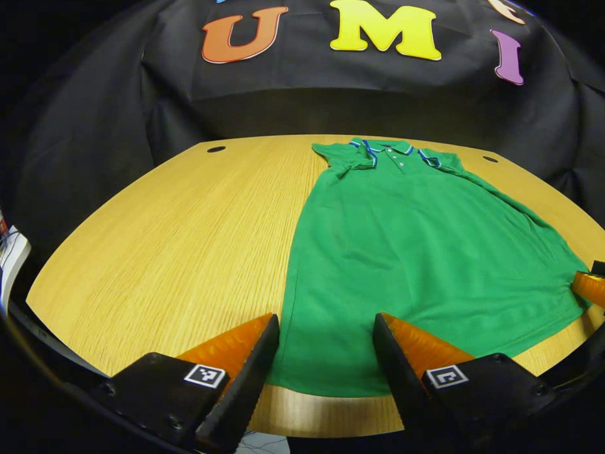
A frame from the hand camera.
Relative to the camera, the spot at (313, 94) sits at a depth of 19.4 inches.
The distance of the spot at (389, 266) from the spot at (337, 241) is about 2.4 inches.
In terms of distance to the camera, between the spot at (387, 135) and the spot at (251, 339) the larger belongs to the spot at (387, 135).
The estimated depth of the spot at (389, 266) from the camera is 7.1 inches.
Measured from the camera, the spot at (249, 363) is 3.3 inches away.
